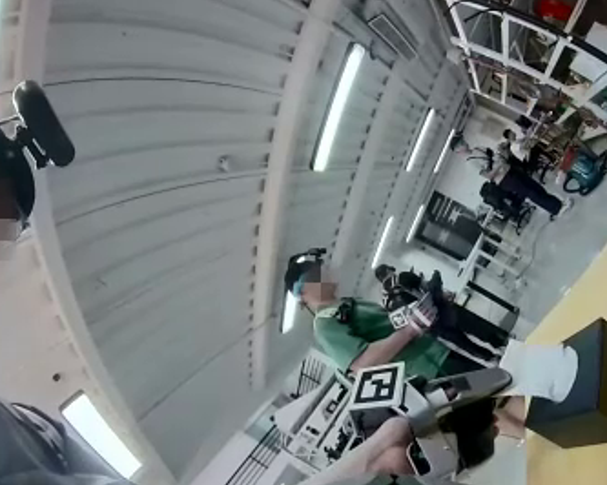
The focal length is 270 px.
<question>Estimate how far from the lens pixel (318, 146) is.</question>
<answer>2.70m</answer>
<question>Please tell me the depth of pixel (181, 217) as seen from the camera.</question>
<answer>2.26m</answer>
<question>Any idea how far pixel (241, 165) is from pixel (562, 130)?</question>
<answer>4.23m</answer>
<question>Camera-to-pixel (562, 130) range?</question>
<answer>2.99m</answer>
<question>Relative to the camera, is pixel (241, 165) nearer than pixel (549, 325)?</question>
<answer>No</answer>
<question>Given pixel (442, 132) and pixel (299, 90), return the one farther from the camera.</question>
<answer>Pixel (442, 132)</answer>
